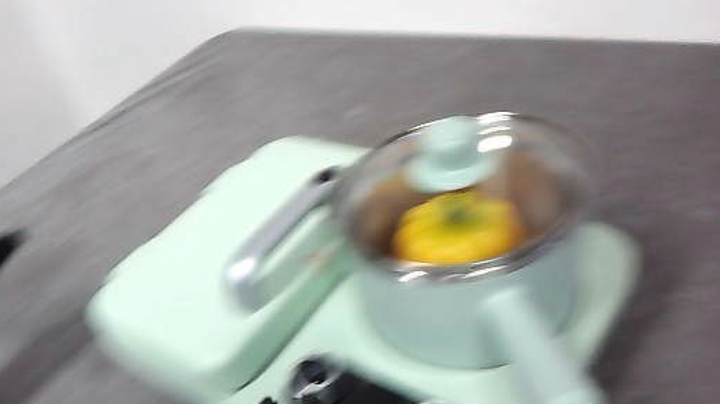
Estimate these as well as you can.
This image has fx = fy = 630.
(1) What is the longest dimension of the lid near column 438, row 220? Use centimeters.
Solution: 15.1
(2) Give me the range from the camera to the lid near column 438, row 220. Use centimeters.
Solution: 43.9
